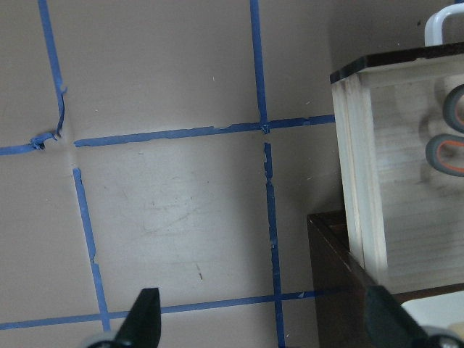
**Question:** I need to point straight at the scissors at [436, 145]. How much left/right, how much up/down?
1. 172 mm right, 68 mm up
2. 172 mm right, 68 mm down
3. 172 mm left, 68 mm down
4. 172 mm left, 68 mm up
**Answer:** 1

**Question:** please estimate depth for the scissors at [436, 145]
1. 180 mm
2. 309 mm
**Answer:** 2

